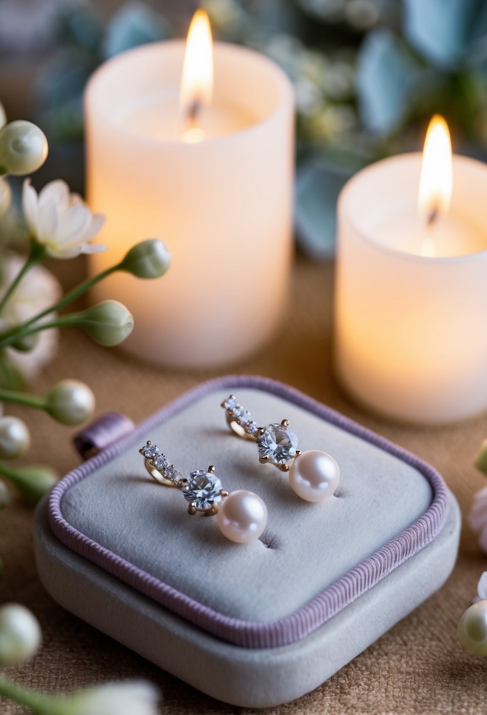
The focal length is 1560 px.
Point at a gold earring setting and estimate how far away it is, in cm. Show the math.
Pixel: (211, 497)
Opposite edges: (138, 450), (262, 530)
Apparent size = √((262 − 138)² + (530 − 450)²) = 148 px
True size ≈ 2.6 cm
Distance = focal length × true size ÷ apparent size = 1560 × 2.6 ÷ 148 = 27.4 cm
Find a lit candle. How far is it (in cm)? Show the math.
Pixel: (194, 194)
Opposite edges: (197, 13), (211, 365)
Apparent size = √((211 − 197)² + (365 − 13)²) = 352 px
True size ≈ 7.8 cm
Distance = focal length × true size ÷ apparent size = 1560 × 7.8 ÷ 352 = 34.6 cm
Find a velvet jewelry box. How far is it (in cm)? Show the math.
Pixel: (265, 579)
Opposite edges: (37, 550), (457, 545)
Apparent size = √((457 − 37)² + (550 − 545)²) = 420 px
True size ≈ 7.5 cm
Distance = focal length × true size ÷ apparent size = 1560 × 7.5 ÷ 420 = 27.9 cm
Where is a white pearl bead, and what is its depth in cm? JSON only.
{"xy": [314, 475], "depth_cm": 27.9}
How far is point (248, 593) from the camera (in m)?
0.266
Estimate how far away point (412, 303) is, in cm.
32.2
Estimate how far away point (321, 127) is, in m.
0.387
